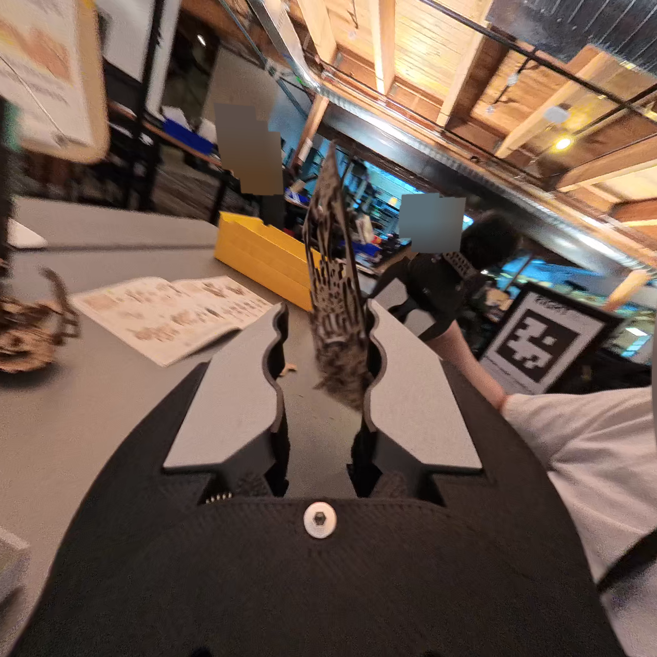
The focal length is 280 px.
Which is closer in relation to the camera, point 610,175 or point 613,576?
point 613,576

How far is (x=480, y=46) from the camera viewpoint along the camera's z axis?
323.9 cm

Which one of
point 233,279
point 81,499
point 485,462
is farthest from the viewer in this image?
point 233,279

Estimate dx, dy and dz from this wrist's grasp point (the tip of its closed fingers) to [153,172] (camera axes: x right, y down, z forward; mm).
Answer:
(-1408, -1245, 2070)

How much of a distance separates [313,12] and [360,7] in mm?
719

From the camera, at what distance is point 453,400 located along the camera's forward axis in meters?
0.08

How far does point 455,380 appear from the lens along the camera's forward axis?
0.09 metres

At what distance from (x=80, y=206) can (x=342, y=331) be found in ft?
2.11

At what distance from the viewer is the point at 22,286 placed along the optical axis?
0.967 feet

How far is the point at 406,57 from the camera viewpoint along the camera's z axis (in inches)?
174.38

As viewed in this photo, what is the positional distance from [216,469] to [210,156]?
2794mm

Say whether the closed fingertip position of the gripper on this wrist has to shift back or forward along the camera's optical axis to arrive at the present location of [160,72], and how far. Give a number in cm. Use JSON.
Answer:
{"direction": "forward", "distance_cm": 426.5}

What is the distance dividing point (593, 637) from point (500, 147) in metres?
6.55

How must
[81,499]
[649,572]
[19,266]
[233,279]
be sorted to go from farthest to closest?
1. [233,279]
2. [19,266]
3. [649,572]
4. [81,499]

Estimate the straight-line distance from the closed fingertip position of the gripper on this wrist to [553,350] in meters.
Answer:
0.77

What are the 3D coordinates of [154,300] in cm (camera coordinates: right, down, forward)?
(-23.2, -3.7, 36.7)

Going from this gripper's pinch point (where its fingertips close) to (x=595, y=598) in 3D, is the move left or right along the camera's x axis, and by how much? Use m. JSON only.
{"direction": "right", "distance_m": 0.044}

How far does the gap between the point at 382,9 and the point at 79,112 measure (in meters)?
4.97

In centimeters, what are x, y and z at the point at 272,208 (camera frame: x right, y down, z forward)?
(-29.0, -62.5, 143.6)

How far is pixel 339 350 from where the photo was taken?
7.52 inches

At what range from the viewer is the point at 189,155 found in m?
2.20

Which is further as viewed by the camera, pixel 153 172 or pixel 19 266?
pixel 153 172

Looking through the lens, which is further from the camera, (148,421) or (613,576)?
(613,576)

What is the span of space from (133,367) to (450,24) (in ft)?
17.31

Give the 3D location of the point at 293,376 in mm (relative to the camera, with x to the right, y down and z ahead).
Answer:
(-50, 70, 400)

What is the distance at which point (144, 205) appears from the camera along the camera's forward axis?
2.29m

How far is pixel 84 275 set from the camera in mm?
363
